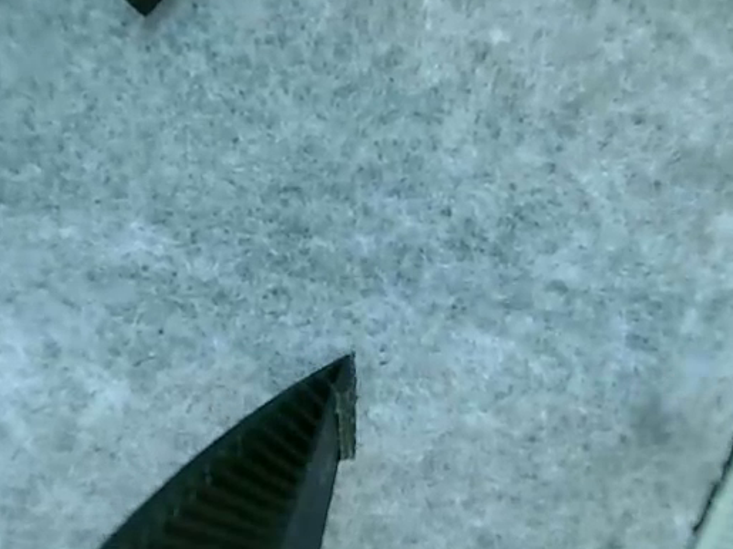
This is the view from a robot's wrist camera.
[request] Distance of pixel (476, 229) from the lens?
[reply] Somewhere near 0.111 meters.
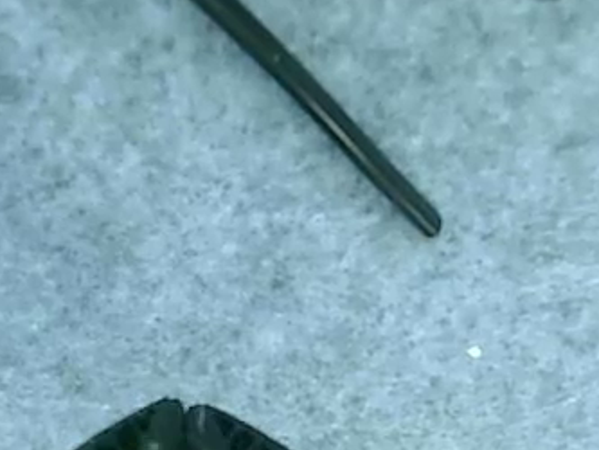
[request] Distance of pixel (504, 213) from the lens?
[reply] Somewhere near 0.139 meters.
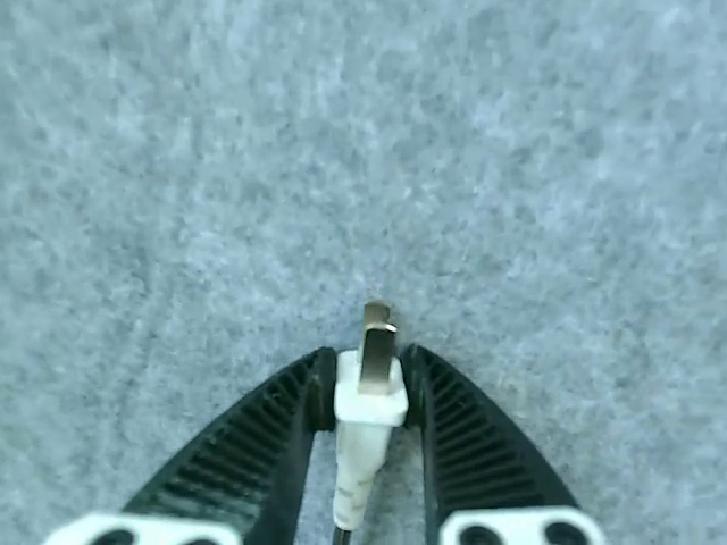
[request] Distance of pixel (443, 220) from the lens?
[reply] Somewhere near 0.106 meters.
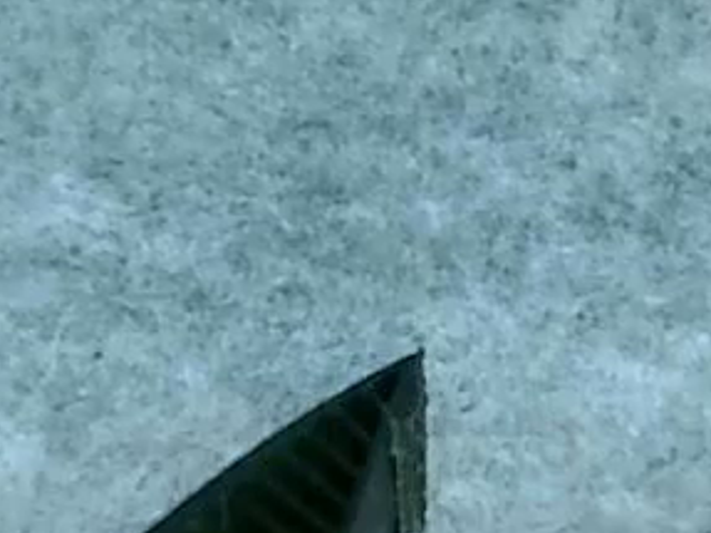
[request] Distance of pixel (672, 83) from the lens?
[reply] Somewhere near 0.113 meters.
